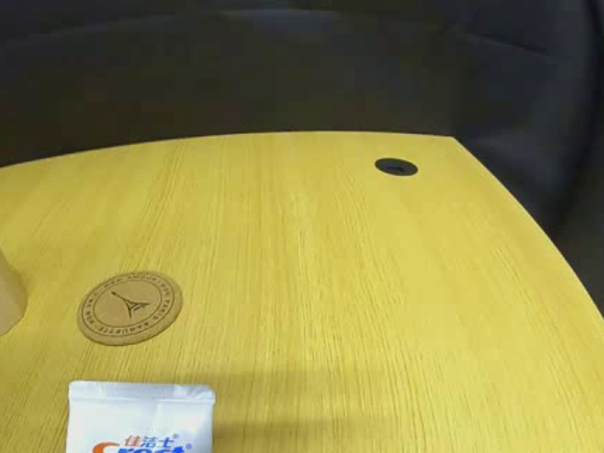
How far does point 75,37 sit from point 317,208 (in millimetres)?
407

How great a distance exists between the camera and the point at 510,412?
25.9cm

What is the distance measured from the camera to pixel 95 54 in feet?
1.79

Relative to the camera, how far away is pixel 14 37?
0.49m

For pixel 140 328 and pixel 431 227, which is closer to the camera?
pixel 140 328

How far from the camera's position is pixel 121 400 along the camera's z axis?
0.12 meters

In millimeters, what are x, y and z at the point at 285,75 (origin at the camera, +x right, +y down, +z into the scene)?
(-5, -244, 615)

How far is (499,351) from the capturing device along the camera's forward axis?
30.9 centimetres

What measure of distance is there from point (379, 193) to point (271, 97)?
0.781ft

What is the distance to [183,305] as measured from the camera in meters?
0.35

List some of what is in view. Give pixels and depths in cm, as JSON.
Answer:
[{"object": "coaster", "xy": [130, 307], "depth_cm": 34.9}]

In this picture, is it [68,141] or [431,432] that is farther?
[68,141]

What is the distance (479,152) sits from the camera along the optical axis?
0.68 metres

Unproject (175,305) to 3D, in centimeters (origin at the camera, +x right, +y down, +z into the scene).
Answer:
(-10.2, 7.3, 35.0)

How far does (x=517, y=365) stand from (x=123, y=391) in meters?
0.28

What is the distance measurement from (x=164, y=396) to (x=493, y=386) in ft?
0.80

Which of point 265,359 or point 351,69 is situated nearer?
point 265,359

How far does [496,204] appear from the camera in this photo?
50.9 cm
